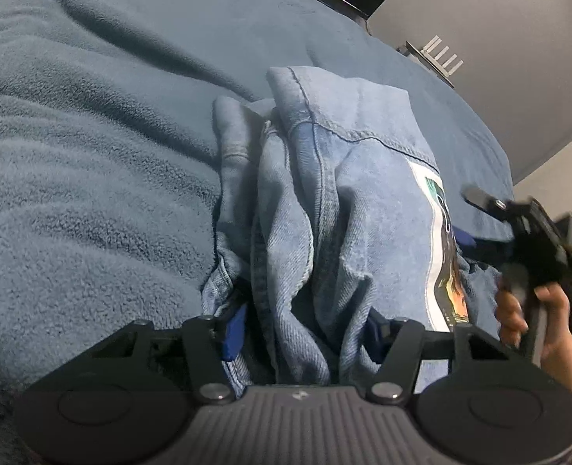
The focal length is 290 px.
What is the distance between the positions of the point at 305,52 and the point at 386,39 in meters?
1.704

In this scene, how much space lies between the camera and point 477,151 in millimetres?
828

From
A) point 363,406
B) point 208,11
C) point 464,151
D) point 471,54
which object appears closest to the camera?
point 363,406

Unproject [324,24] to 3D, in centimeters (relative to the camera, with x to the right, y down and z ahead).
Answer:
(10.1, -59.1, 67.5)

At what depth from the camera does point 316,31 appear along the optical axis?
60.9 centimetres

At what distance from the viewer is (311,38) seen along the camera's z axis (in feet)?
1.854

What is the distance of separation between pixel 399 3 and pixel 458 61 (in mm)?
639

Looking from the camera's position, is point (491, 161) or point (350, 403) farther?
point (491, 161)

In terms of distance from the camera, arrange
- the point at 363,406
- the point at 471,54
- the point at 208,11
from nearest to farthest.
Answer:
the point at 363,406, the point at 208,11, the point at 471,54

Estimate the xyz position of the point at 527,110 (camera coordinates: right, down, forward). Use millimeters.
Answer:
(2123, -1111, 1759)

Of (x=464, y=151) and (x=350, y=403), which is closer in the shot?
(x=350, y=403)

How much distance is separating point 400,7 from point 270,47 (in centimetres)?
181.0

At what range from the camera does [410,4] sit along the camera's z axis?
1429mm

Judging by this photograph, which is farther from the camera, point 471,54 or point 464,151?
point 471,54

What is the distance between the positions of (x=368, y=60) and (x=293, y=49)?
317mm

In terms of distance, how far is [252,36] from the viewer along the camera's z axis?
1.391ft

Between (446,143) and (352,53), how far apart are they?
13.84 inches

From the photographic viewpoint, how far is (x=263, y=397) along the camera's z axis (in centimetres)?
6.0

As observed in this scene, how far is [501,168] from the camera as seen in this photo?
0.892 meters

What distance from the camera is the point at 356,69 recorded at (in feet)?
1.977

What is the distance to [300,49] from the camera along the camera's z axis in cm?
49.8

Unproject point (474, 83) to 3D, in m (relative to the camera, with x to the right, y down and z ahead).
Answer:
(1.488, -1.204, 1.761)

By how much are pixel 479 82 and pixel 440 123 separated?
1715 mm
